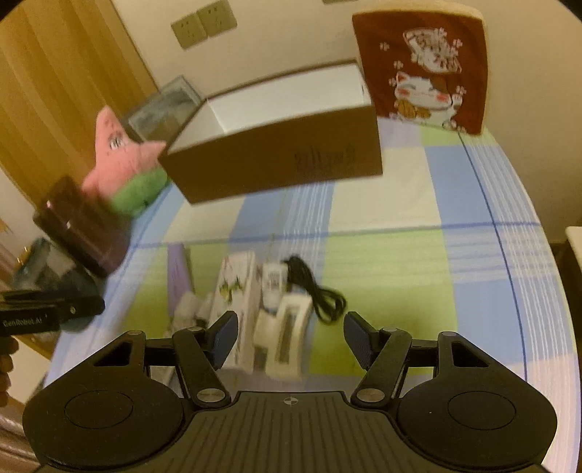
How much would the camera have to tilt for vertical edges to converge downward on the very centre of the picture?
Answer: Roughly 43°.
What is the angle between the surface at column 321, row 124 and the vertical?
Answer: Roughly 1°.
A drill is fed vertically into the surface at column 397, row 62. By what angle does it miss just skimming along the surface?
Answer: Roughly 2°.
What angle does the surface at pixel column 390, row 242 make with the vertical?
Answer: Roughly 90°.
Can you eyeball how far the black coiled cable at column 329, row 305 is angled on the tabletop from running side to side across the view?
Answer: Roughly 56°.
